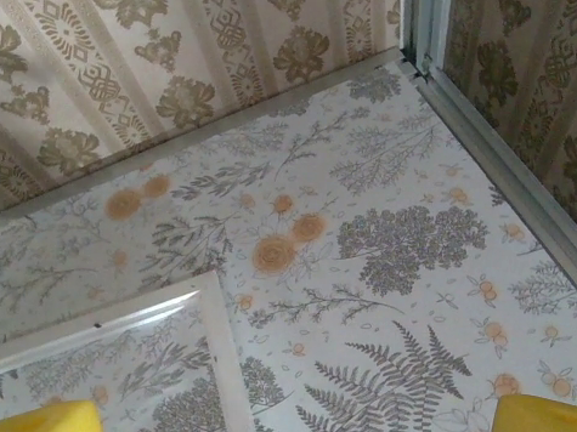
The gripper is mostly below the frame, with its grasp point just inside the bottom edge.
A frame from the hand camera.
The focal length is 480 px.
Compared with the jaws, the white frame bar at (154, 306) is off to the left.
Ignoring sideways offset, the white frame bar at (154, 306) is ahead of the fingertips along the approach axis by 11.8 in.
